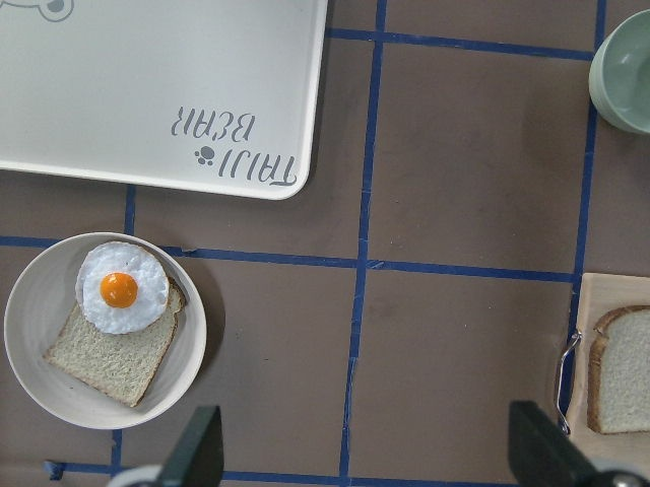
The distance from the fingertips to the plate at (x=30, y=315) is 44 cm.
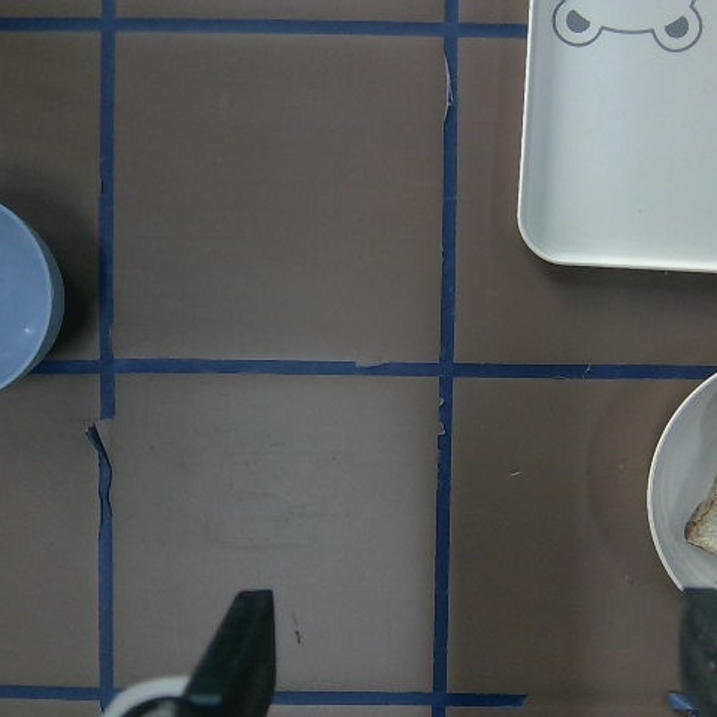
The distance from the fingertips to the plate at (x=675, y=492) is 37 cm.
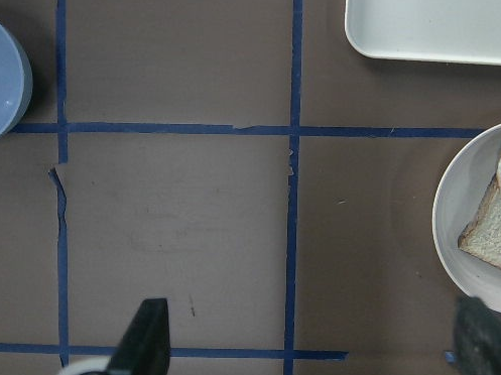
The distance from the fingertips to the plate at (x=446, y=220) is 35 cm.
